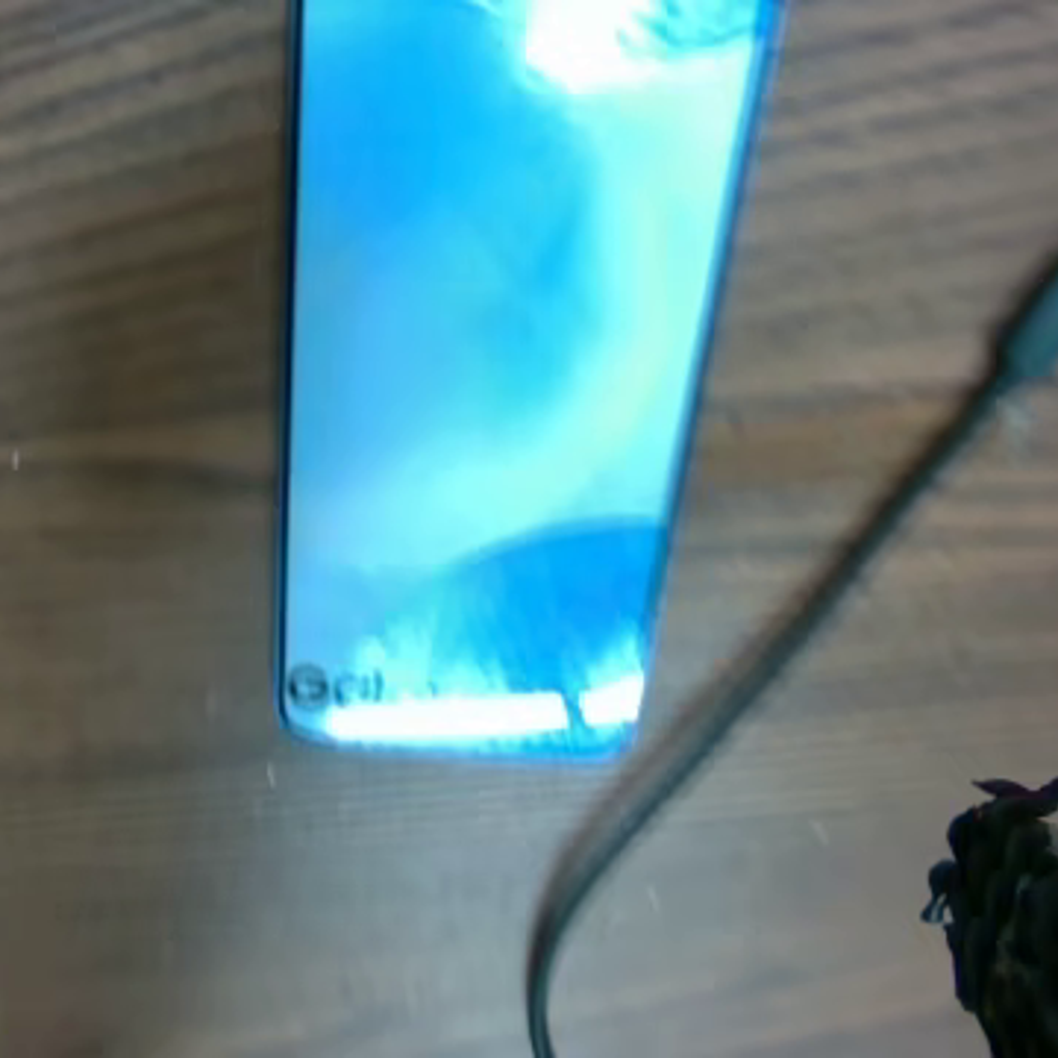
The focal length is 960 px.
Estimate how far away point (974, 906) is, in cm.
9.0
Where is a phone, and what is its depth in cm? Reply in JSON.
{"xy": [521, 145], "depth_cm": 15.5}
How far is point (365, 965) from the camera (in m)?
0.241
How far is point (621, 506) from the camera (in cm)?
18.2
